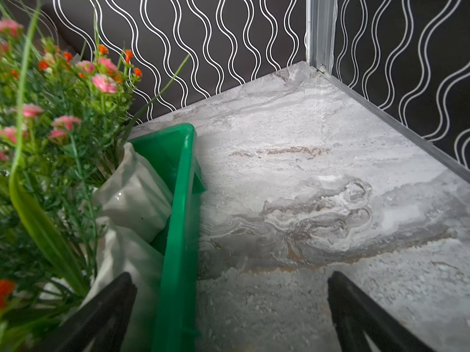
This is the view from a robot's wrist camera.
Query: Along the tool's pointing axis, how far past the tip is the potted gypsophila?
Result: 0.028 meters
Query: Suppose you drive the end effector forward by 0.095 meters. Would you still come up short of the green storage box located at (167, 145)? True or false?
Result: True
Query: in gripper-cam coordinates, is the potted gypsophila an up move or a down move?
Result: Up
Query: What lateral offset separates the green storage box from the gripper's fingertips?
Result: Left: 0.081 meters
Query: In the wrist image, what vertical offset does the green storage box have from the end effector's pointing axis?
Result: Up: 0.008 meters
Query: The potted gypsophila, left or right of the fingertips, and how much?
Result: Left: 0.088 meters
